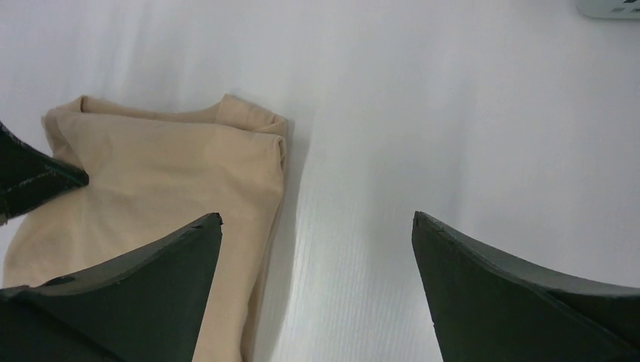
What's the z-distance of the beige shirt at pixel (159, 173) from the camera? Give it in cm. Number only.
30.9
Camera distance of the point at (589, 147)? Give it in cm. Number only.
22.8
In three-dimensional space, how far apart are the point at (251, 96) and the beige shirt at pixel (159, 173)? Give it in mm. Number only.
115
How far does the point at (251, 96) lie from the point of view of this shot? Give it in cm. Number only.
29.9
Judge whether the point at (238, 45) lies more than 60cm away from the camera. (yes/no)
no
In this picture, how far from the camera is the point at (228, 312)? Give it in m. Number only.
0.274
